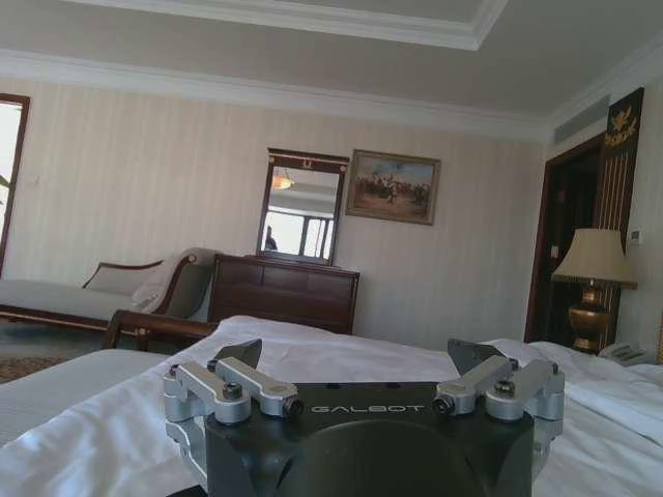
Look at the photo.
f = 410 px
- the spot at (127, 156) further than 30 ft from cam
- no
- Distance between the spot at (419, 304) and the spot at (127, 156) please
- 9.8 ft
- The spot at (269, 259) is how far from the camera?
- 11.5 ft
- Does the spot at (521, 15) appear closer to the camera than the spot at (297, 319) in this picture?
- yes
